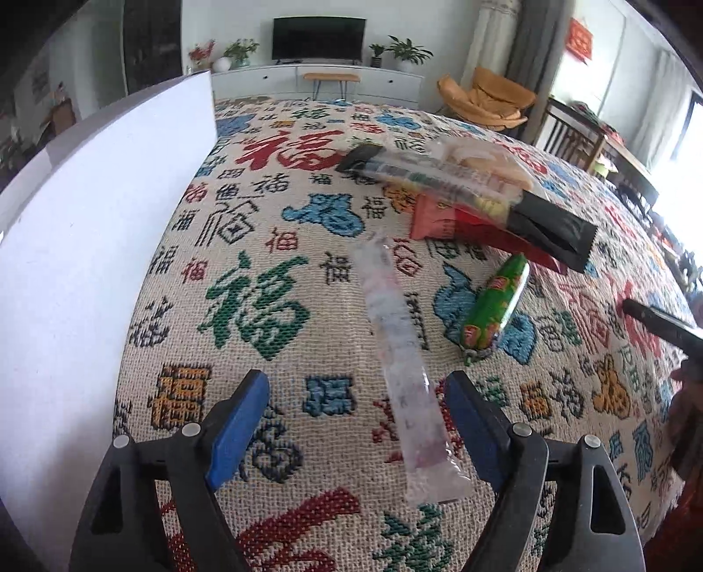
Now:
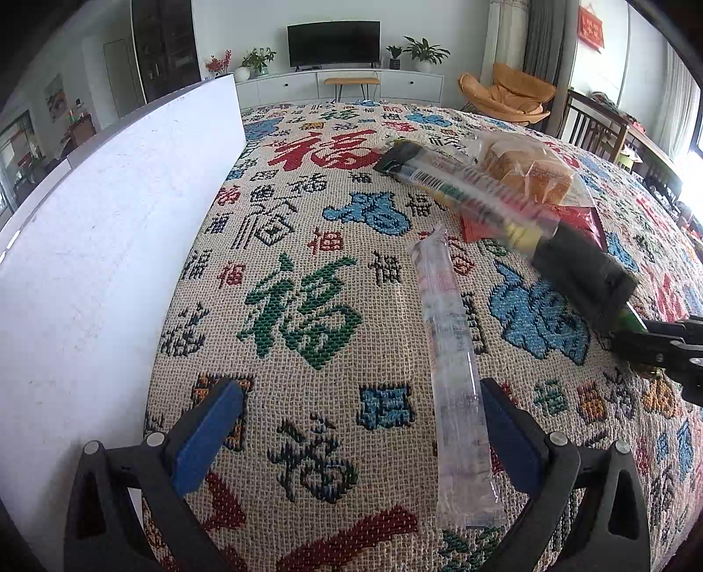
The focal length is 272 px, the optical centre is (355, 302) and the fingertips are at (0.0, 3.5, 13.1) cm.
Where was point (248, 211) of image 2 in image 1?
[213, 209]
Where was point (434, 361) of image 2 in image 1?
[385, 355]
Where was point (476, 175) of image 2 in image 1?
[436, 179]
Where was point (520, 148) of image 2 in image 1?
[480, 155]
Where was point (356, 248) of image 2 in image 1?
[310, 248]
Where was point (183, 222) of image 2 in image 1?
[152, 219]
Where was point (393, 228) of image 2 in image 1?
[346, 229]
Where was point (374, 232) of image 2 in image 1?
[328, 233]
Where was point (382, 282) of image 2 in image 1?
[331, 281]
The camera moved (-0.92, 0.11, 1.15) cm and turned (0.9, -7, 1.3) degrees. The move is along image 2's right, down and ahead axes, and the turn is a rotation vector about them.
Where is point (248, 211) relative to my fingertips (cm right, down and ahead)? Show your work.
In image 1: (213, 209)
Lens distortion: too large to triangulate
Depth ≈ 18.8 cm
Right of the camera ≈ -8.2 cm
Down from the camera ≈ -7.0 cm
Offset = (right, down, depth) - fingertips = (-8.2, -7.0, 18.8) - (0.0, 3.5, 13.1) = (-8.2, -10.5, 5.7) cm
Between the fingers? no
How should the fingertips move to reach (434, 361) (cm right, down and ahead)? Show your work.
In image 1: (385, 355)
Lens distortion: too large to triangulate
Depth ≈ 11.6 cm
Right of the camera ≈ 3.5 cm
Down from the camera ≈ 2.6 cm
Offset = (right, down, depth) - fingertips = (3.5, 2.6, 11.6) - (0.0, 3.5, 13.1) = (3.5, -0.9, -1.5) cm
Between the fingers? maybe
